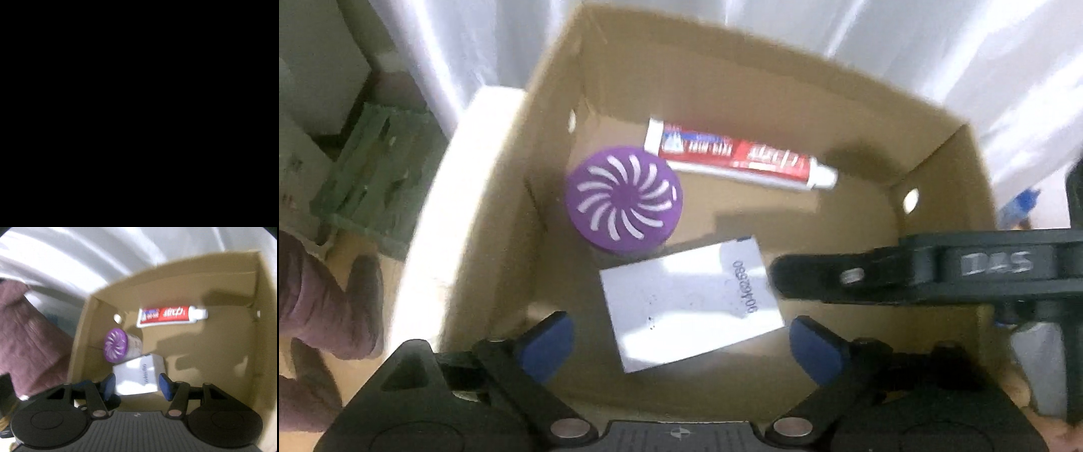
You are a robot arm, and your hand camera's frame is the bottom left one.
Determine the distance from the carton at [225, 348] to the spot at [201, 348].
Approximately 42 mm
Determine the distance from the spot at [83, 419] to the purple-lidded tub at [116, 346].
Approximately 203 mm
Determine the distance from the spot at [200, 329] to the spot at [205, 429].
Approximately 189 mm
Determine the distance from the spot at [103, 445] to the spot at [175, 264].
Approximately 187 mm
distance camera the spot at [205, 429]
Approximately 43 mm
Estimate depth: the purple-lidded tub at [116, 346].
Approximately 247 mm
